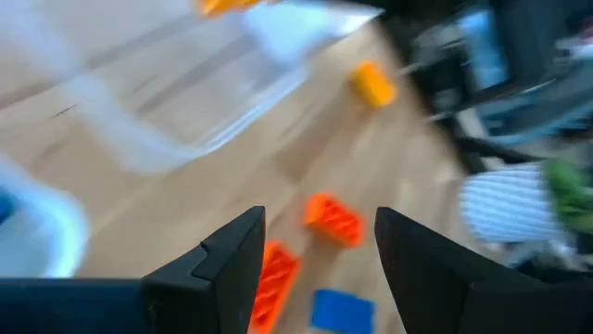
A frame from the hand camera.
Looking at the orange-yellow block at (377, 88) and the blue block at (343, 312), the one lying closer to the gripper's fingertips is the blue block.
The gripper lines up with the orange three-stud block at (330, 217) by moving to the right.
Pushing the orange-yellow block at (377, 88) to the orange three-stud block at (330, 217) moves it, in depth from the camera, closer
